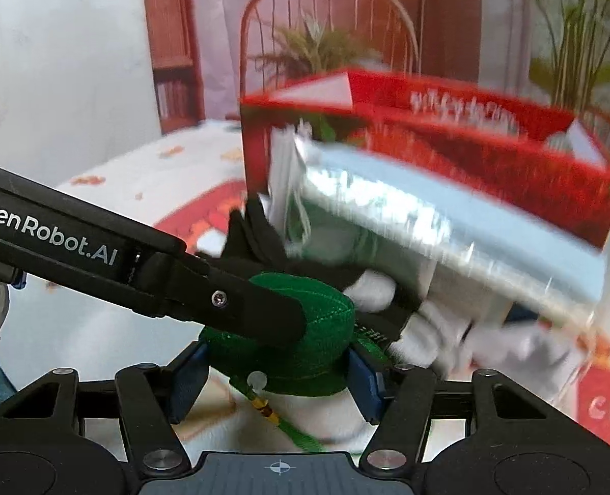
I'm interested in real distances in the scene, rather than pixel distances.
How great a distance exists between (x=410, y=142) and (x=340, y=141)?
0.057m

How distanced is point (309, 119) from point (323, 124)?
13 mm

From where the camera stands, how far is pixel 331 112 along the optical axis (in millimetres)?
284

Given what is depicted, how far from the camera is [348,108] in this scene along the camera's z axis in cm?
27.6

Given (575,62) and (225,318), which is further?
(575,62)

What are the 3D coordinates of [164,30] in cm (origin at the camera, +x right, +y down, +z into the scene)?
(-38.8, -62.5, 90.2)

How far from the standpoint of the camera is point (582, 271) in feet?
0.517

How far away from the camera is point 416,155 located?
0.265 m

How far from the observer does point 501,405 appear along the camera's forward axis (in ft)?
0.249

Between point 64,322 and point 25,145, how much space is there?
3.685 ft

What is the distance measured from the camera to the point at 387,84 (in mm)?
470

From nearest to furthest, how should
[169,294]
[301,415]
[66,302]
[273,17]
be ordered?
[169,294] < [301,415] < [66,302] < [273,17]

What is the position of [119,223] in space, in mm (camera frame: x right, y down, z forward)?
(-41, -6, 78)

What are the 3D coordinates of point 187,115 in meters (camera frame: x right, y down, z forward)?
(-0.336, -0.388, 1.024)

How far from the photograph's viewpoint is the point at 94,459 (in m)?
0.049

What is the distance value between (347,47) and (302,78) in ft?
0.445

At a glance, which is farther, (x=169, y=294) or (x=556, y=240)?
(x=556, y=240)

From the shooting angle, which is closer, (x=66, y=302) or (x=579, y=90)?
(x=66, y=302)

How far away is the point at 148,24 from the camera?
0.913 meters

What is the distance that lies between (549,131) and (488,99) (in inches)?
3.42

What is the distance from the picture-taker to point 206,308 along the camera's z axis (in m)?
0.097

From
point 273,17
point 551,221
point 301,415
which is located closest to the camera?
point 301,415

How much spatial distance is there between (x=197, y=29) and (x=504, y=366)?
998mm
